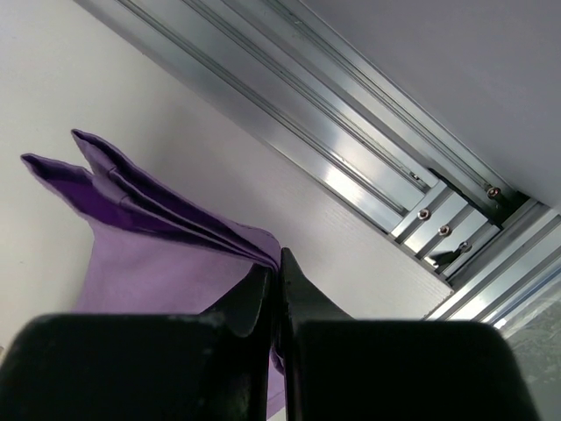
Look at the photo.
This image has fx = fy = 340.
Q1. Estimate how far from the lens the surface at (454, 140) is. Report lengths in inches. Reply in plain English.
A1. Measured from the camera, the surface at (454, 140) is 13 inches away.

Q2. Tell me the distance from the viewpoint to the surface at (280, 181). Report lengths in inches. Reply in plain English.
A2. From the lens, the surface at (280, 181) is about 12 inches away.

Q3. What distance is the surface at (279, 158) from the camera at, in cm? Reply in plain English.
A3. Relative to the camera, the surface at (279, 158) sits at a depth of 30 centimetres.

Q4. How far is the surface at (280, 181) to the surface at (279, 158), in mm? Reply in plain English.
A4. Taking depth into account, the surface at (280, 181) and the surface at (279, 158) are 21 millimetres apart.

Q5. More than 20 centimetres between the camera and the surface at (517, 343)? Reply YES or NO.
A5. YES.

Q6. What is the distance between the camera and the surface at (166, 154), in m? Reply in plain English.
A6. The surface at (166, 154) lies at roughly 0.29 metres from the camera.

